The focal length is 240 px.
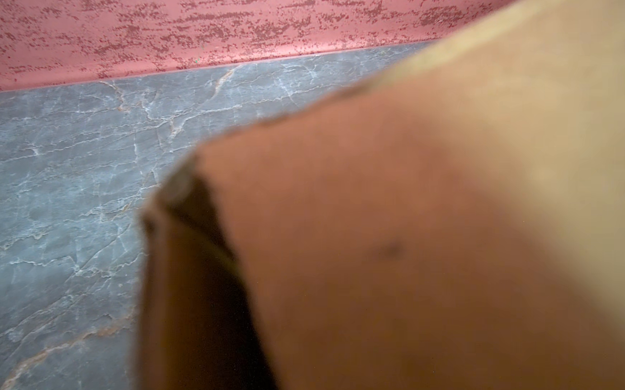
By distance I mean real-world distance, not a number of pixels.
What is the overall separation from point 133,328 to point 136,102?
21.8 cm

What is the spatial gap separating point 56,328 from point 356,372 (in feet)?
0.756

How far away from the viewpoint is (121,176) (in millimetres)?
223

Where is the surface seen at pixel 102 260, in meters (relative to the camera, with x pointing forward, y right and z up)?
(0.187, -0.163, -0.048)

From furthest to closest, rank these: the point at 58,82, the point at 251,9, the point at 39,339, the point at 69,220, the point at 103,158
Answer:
the point at 58,82, the point at 251,9, the point at 103,158, the point at 69,220, the point at 39,339

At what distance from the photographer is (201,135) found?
0.785ft

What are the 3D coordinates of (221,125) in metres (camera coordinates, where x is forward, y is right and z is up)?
(0.245, -0.092, 0.065)

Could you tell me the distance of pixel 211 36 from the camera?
286 millimetres

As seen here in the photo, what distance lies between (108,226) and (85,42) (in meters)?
0.223

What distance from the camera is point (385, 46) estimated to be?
0.937ft

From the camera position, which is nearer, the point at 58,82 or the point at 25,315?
the point at 25,315

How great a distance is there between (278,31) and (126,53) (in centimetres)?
18.6

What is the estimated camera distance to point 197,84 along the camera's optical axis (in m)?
0.273

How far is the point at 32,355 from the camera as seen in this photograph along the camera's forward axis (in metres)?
0.160

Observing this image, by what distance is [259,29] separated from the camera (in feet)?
0.936

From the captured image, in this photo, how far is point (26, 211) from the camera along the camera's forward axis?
0.691 ft

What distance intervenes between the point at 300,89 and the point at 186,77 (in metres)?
0.134

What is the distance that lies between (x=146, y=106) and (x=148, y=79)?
4.2 cm

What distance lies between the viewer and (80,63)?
299 mm

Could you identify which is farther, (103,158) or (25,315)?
(103,158)

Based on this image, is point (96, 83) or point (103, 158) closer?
point (103, 158)

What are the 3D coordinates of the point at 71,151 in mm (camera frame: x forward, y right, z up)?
(239, -237, 40)

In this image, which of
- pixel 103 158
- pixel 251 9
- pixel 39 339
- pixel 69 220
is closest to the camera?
pixel 39 339
